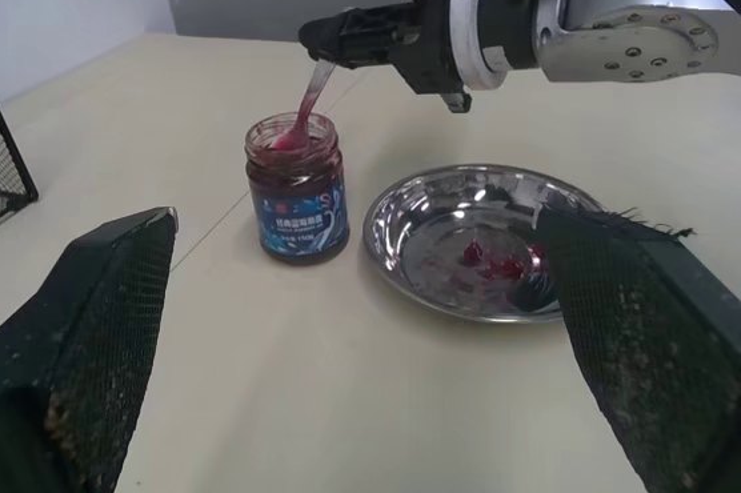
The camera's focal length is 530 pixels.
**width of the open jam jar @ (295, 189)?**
51 mm.

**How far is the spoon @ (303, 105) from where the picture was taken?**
304 mm.

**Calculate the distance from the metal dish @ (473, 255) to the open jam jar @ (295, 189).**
108 mm.

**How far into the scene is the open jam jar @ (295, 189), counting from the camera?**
285 mm.

